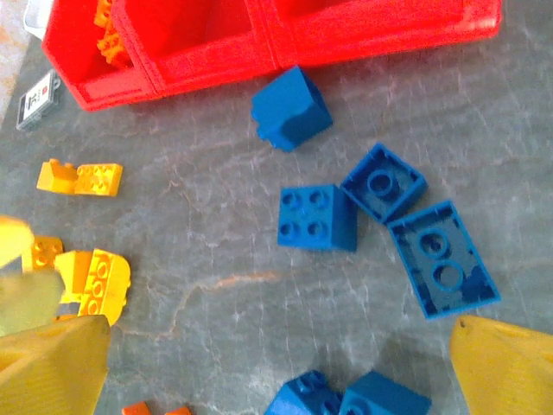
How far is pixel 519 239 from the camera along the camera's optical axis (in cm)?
15.9

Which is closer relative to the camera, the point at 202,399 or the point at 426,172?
the point at 426,172

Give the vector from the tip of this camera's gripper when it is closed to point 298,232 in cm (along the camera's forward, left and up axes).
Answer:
(8.3, -0.9, 2.1)

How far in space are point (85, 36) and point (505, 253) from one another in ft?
1.31

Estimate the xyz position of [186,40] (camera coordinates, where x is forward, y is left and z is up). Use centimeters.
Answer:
(29.2, 8.2, 14.3)

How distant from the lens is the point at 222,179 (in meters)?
0.27

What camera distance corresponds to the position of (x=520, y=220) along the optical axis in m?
0.16

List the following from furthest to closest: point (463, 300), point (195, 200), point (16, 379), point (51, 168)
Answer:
point (51, 168)
point (195, 200)
point (463, 300)
point (16, 379)

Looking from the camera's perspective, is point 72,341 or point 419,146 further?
point 419,146

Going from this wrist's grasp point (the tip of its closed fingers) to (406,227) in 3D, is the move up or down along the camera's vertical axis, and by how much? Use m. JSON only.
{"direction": "up", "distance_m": 0.024}

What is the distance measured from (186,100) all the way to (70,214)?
0.19 metres

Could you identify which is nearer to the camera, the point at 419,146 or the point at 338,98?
the point at 419,146

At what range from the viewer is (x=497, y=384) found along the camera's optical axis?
75 millimetres

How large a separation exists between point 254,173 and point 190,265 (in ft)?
0.29

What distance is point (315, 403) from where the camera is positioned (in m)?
0.17

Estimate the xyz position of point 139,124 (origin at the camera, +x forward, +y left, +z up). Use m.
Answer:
(0.340, 0.142, 0.082)

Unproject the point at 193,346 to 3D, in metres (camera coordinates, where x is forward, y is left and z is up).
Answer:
(0.245, 0.063, -0.103)

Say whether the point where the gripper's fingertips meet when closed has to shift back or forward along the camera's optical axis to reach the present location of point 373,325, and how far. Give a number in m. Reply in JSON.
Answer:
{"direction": "forward", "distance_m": 0.091}

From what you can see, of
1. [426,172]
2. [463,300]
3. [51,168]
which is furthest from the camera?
[51,168]

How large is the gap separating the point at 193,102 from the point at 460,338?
279mm

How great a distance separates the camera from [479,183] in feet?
0.56

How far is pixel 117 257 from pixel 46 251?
125mm

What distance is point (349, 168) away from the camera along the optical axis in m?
0.21

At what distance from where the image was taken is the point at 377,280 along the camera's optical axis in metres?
0.19

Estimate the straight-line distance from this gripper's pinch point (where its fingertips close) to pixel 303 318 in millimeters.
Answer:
119

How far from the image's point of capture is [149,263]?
0.948ft
